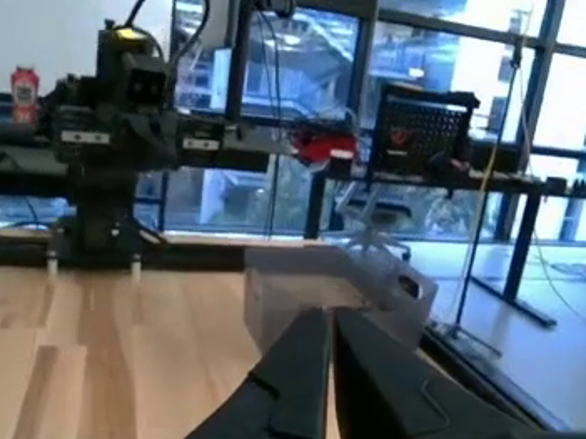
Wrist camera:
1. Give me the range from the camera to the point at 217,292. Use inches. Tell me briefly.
The distance from the camera to the point at 217,292 is 27.7 in.
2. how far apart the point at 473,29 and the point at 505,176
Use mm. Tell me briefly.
Between the point at 473,29 and the point at 505,176, the distance is 1747 mm.
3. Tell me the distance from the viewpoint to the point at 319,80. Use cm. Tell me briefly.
In camera coordinates, the point at 319,80 has a depth of 388.5 cm.
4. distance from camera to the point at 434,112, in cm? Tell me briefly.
The camera is separated from the point at 434,112 by 246.4 cm.
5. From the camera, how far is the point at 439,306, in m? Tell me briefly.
The range from the camera to the point at 439,306 is 3.137 m.
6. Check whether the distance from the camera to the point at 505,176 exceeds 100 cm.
Yes.
